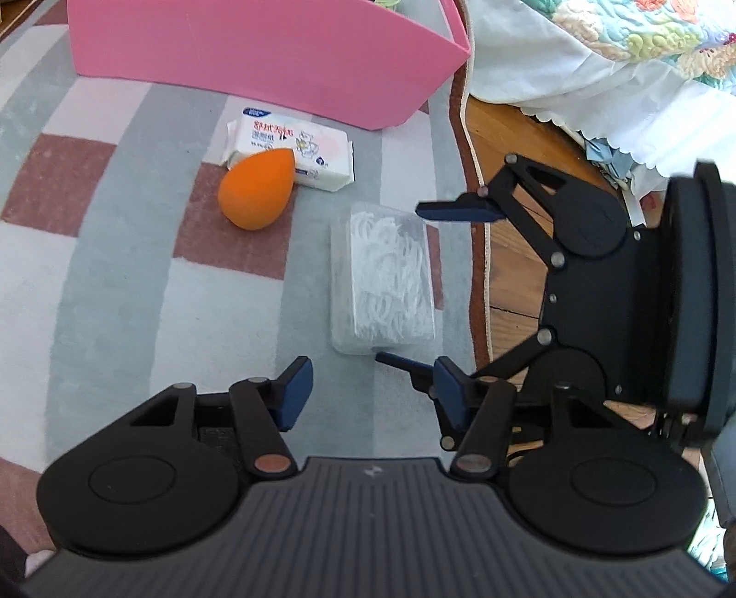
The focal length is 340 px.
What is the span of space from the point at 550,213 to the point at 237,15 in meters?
0.22

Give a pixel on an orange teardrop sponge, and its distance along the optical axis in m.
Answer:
[255, 191], 0.171 m

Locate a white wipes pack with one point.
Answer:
(295, 147)

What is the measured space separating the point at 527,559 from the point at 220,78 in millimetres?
284

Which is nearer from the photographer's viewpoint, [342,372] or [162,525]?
[162,525]

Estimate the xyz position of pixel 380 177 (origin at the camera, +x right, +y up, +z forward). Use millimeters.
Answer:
(8, 85, 262)

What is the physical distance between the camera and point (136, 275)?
158mm

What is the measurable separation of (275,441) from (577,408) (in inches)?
3.08

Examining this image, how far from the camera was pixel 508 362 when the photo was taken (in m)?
0.15

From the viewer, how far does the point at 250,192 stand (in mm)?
170

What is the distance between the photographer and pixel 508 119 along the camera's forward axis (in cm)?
42.5

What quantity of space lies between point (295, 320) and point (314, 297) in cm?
2.0

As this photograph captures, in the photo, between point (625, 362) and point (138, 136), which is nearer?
point (625, 362)

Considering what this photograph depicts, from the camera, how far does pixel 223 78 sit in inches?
7.84

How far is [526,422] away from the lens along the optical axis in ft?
0.28

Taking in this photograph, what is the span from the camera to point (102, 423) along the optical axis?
0.12 metres

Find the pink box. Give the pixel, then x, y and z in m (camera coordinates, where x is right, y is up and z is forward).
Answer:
(267, 51), at (-0.068, 0.155, 0.181)

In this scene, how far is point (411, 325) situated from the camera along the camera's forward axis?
0.20 metres

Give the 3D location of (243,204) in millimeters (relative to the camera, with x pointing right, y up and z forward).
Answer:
(-68, 44, 172)
